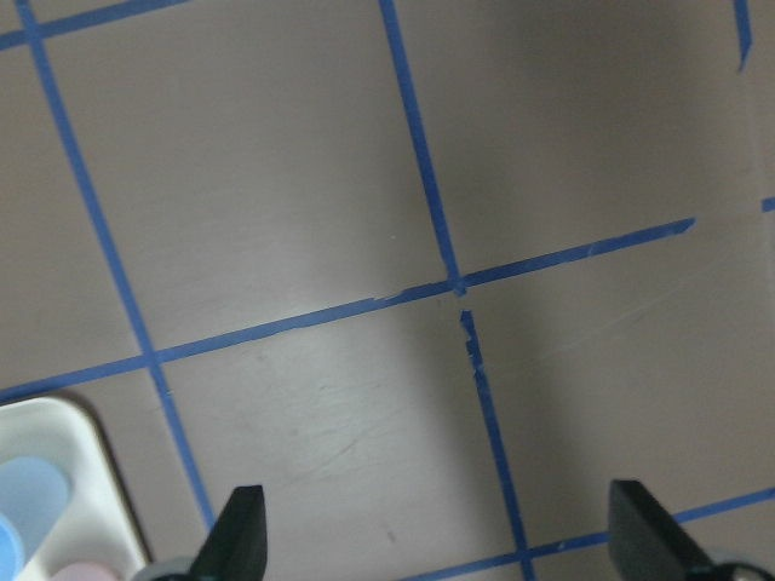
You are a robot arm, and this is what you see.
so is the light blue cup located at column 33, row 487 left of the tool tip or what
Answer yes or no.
Yes.
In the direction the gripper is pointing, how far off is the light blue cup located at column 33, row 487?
26.8 centimetres.
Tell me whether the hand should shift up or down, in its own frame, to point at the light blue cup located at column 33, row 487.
Down.
